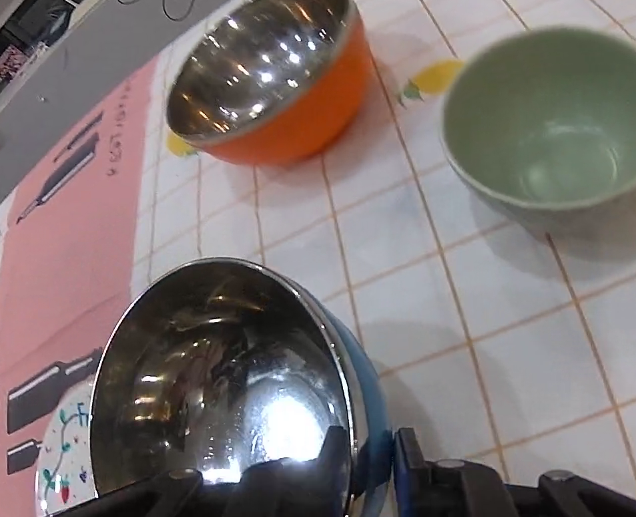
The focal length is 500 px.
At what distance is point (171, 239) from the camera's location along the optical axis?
1.170 feet

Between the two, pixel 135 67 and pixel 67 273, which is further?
pixel 135 67

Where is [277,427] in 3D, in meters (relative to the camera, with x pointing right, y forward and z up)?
(-0.015, 0.171, -0.059)

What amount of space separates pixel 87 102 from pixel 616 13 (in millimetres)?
1729

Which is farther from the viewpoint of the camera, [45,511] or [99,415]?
[45,511]

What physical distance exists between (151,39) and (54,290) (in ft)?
4.202

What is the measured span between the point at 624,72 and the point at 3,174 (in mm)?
2125

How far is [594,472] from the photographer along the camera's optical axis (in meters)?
0.158

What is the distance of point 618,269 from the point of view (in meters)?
0.187

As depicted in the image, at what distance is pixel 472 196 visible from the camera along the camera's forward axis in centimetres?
24.1

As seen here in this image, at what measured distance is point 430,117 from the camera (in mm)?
277

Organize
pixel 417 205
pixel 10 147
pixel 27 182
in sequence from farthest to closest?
pixel 10 147 → pixel 27 182 → pixel 417 205

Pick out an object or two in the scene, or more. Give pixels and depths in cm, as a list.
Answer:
- pale green bowl (560, 138): 21.5 cm

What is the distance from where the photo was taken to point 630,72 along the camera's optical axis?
173mm

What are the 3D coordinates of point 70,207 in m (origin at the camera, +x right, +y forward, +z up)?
(-0.263, 0.485, 0.060)

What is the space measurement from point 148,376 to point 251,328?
1.82 inches

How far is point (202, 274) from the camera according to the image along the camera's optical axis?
0.562 feet

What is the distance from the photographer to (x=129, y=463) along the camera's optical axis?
17.0 centimetres
